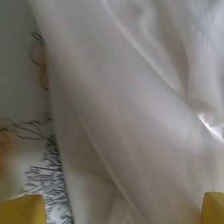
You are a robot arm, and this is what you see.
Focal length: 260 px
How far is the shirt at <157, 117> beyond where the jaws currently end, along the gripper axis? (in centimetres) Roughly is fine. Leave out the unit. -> 4
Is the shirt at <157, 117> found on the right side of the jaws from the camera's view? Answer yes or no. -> Yes.
